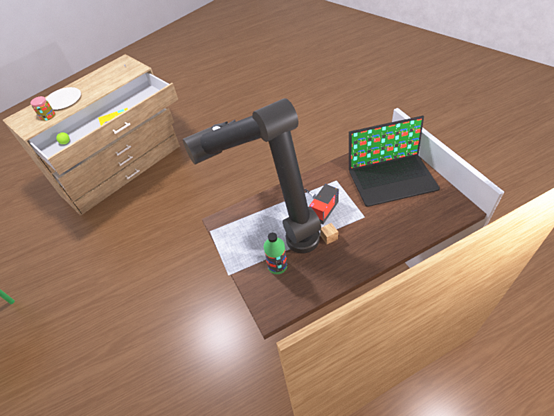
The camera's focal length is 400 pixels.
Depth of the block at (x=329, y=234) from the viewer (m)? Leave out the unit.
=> 1.42
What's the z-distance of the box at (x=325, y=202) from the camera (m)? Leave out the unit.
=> 1.47
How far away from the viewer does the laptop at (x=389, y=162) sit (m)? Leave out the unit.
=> 1.67
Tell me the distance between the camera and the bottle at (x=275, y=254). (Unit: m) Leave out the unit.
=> 1.30
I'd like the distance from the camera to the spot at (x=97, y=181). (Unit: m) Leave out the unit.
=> 2.60
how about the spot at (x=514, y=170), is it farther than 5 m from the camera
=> No
